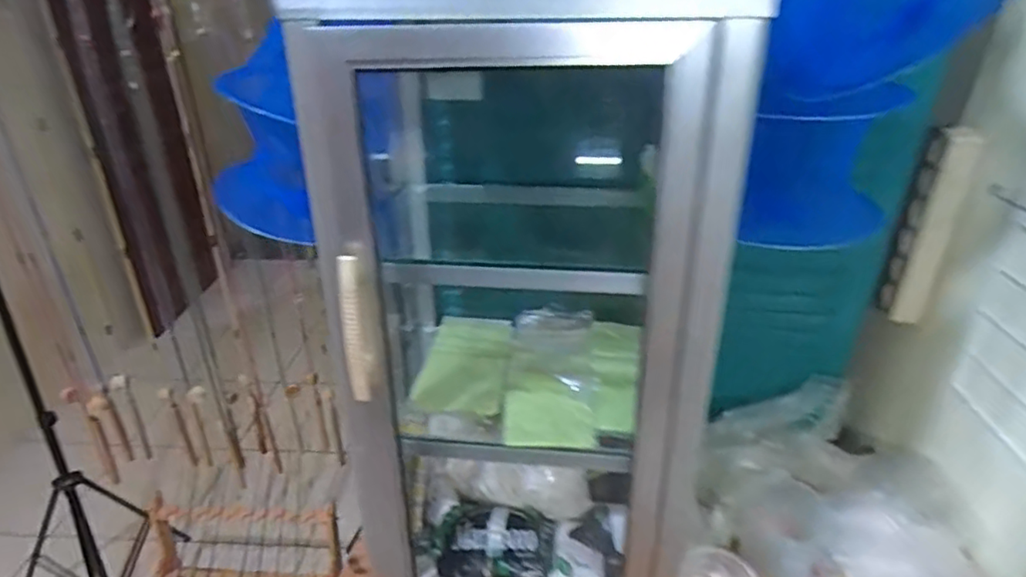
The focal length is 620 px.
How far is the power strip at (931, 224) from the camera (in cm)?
82.7
